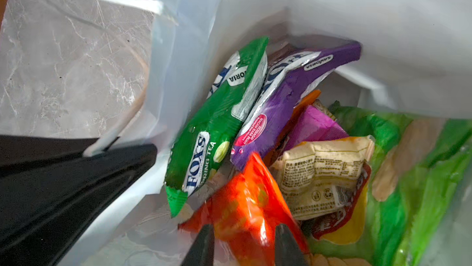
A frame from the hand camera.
Operator: Quick one: down or up in the image to get the gripper lined up with the purple packet at (x=298, y=72)?
[a] up
[b] down
Robot: a
Operator: Relative to where the purple packet at (x=298, y=72) is in the frame, is the orange packet at (x=245, y=209) up or down?
[a] down
[b] up
Robot: a
Operator: Determine whether the purple packet at (x=298, y=72) lies to the left or right of the gripper fingers in image coordinates.
[a] right
[b] left
Robot: a
Operator: Should the gripper move right or left so that it ends up farther from the tan packet at (x=315, y=172)?
[a] right
[b] left
Robot: b
